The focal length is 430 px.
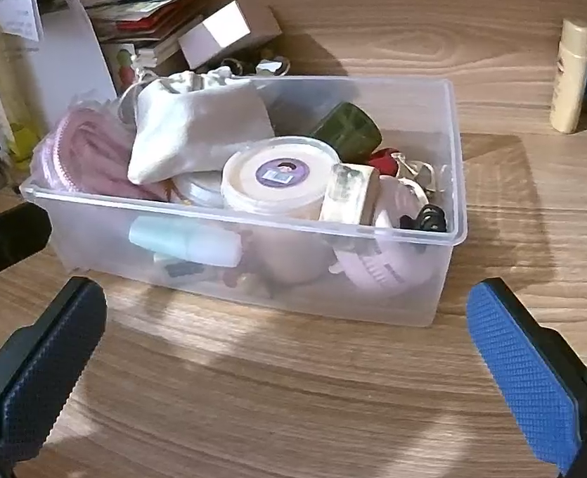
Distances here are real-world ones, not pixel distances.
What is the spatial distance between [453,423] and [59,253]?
0.27 meters

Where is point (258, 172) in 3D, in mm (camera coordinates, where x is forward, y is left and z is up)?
(237, 19, 36)

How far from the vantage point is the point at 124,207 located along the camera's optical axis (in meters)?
0.22

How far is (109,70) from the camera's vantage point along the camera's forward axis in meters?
0.34

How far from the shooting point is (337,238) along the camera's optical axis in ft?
0.63

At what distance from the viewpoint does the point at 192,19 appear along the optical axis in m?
0.38

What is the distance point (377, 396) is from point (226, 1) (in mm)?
384

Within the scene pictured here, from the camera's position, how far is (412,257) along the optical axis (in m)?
0.19

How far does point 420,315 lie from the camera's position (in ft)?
0.72

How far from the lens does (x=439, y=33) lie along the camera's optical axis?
1.167 feet

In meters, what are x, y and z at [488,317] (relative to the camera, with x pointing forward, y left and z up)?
(0.091, -0.044, -0.019)

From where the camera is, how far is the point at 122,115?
0.926 feet

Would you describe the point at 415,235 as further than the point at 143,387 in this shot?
No

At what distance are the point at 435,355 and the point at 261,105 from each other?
0.655ft

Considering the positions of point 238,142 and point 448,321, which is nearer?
point 448,321

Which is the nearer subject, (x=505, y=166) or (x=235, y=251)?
(x=235, y=251)

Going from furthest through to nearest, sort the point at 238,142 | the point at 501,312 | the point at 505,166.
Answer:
the point at 505,166 → the point at 238,142 → the point at 501,312

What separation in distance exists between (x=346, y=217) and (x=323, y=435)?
104 mm

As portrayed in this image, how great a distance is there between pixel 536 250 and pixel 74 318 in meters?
0.26

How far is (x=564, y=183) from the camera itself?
11.41 inches

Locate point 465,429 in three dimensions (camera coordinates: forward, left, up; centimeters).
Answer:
(18.1, -8.0, -9.3)

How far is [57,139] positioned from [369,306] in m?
0.21

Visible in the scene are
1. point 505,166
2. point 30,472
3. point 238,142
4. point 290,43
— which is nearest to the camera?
point 30,472
